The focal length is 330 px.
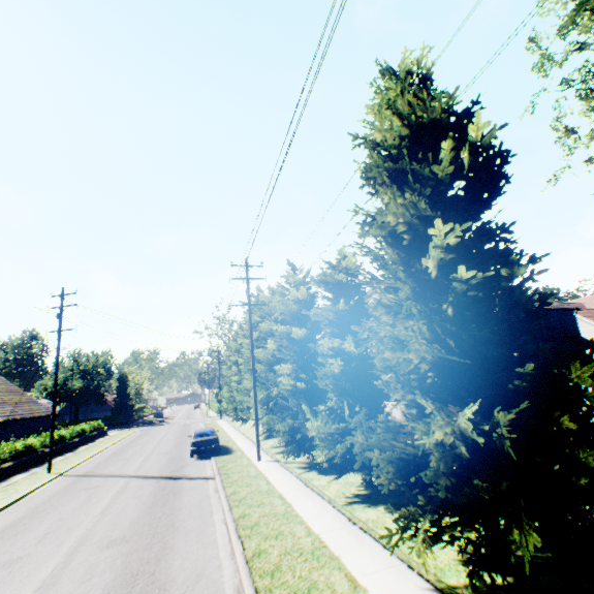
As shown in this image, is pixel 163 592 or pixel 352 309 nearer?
pixel 163 592

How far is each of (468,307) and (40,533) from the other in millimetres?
14540

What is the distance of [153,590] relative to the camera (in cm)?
675

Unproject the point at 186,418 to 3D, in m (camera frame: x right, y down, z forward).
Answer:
(-20.40, 22.62, 60.25)

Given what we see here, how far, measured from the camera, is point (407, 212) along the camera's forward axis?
7.39 meters

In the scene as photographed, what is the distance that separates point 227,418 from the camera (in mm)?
49780

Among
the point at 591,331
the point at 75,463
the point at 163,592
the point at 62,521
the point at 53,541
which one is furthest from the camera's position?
the point at 591,331

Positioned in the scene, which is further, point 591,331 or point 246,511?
point 591,331

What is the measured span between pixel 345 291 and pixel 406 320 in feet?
16.1

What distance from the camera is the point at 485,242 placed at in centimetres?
728

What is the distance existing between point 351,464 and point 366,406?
82.0 inches

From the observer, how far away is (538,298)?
20.1 ft

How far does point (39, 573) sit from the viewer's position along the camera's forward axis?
7843 mm

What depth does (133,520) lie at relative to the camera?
1092 cm

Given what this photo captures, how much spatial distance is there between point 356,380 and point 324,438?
2269 mm

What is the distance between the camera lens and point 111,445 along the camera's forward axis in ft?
102

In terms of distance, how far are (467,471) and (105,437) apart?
44061 millimetres

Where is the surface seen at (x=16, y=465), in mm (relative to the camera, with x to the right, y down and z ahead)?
(-18413, 11065, 21113)

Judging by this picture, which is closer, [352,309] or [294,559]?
[294,559]

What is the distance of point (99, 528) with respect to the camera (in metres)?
10.5

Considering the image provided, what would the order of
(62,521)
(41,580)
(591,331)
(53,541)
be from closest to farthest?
(41,580) < (53,541) < (62,521) < (591,331)

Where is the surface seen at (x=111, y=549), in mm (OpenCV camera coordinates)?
(-5137, 6983, 8869)

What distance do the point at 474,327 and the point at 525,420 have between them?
196cm
